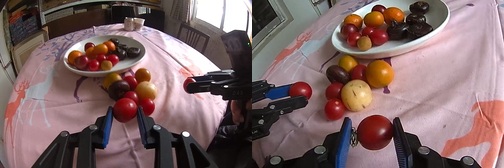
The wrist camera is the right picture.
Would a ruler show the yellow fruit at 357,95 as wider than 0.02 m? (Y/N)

Y

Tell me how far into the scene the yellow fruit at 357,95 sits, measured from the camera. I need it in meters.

The yellow fruit at 357,95 has a depth from the camera of 0.187 m.

